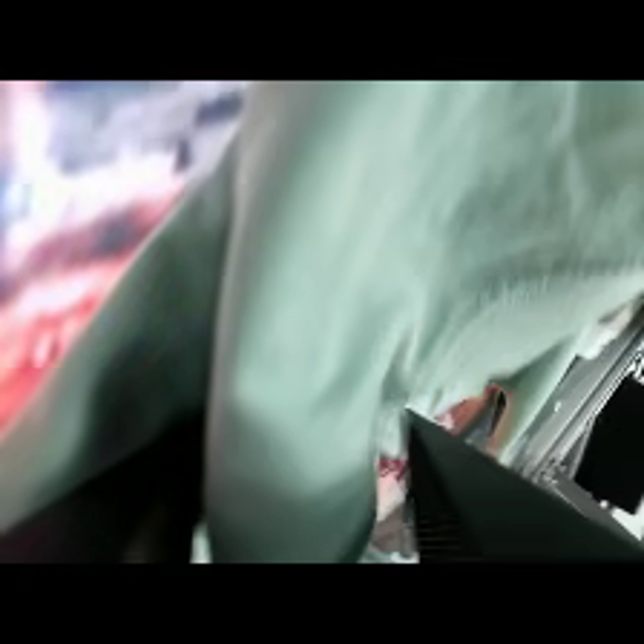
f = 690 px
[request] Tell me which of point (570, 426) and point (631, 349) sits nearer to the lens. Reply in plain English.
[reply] Comparing how far point (570, 426) and point (631, 349) are from the camera, the nearer is point (570, 426).
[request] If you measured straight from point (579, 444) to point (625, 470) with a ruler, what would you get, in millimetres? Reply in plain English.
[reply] The distance of point (579, 444) from point (625, 470) is about 60 mm.
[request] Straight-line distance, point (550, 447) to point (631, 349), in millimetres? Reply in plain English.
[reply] The vector from point (550, 447) to point (631, 349) has a length of 217 mm.
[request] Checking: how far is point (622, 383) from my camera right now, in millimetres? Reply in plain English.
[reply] The camera is separated from point (622, 383) by 741 mm.
